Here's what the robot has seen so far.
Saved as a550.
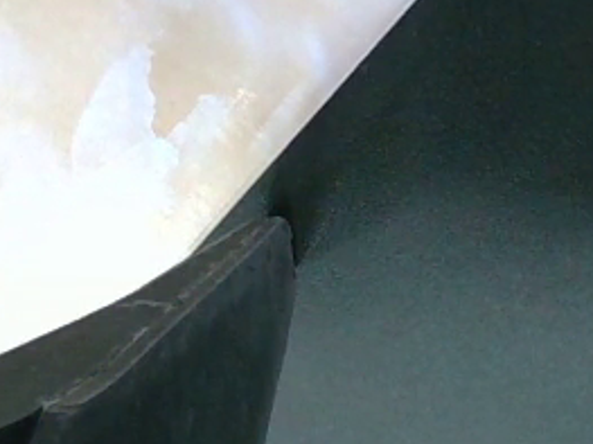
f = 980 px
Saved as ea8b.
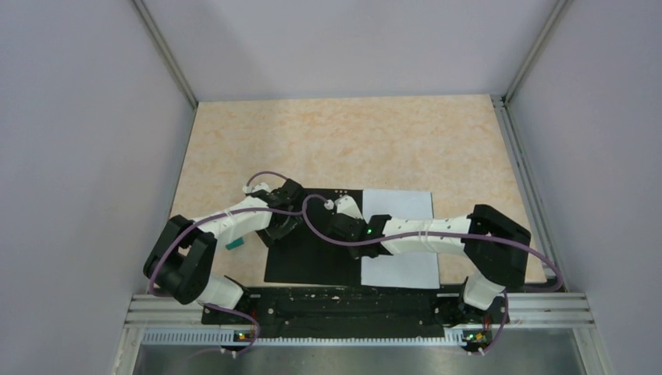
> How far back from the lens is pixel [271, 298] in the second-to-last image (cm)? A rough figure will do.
15 centimeters.
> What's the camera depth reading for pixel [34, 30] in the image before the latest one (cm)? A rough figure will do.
15 centimeters.
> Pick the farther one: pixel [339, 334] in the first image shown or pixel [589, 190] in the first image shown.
Pixel [339, 334] in the first image shown.
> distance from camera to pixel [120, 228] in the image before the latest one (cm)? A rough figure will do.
16 centimeters.
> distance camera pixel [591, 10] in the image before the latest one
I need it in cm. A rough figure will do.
13 centimeters.
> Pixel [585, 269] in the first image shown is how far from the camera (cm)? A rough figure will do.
15 centimeters.
